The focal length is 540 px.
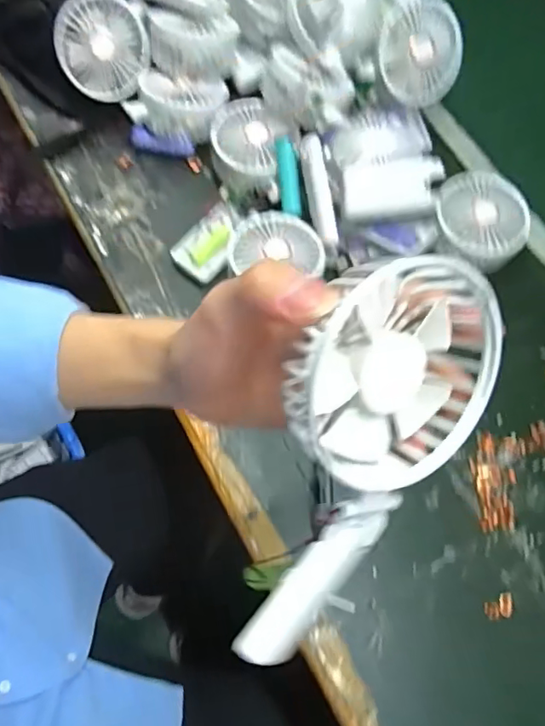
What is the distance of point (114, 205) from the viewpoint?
57.4 centimetres

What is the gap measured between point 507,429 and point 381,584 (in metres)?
0.184

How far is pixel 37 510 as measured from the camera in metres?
0.515

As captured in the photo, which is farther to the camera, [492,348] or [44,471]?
[44,471]

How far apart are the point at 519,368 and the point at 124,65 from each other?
491mm

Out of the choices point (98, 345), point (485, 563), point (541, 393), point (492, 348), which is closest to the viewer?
point (492, 348)

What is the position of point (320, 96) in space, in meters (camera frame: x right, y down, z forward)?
(0.034, -0.226, 0.540)

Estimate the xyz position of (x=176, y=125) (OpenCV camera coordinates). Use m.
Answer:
(-0.104, -0.227, 0.582)

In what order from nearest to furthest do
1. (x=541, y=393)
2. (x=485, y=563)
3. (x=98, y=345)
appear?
(x=98, y=345) < (x=485, y=563) < (x=541, y=393)

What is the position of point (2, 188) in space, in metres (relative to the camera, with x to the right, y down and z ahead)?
(-0.435, -0.265, 0.863)

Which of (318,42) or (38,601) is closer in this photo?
(38,601)

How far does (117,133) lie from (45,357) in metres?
0.390

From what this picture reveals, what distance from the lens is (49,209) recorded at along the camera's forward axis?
940 mm

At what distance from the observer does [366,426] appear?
22.9cm

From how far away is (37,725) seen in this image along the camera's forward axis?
1.298ft

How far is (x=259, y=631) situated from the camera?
0.764 feet

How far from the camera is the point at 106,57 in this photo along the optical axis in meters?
0.589

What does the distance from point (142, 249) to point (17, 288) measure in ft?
0.810

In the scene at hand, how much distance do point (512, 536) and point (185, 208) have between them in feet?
1.422

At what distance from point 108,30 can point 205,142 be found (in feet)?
0.464

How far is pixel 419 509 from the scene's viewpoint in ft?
1.533

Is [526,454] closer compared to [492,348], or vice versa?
[492,348]

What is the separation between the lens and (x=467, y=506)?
1.569 feet
